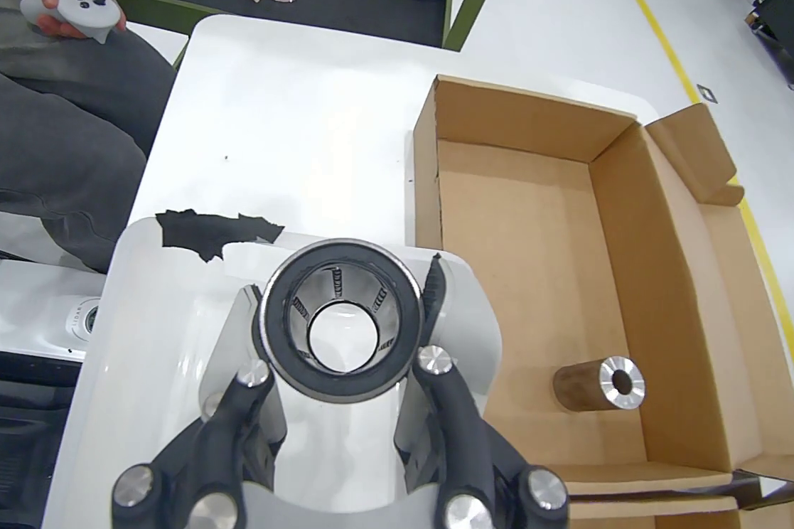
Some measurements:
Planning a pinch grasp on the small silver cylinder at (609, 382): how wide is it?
3.7 cm.

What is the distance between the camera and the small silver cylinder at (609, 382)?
23.5 cm.

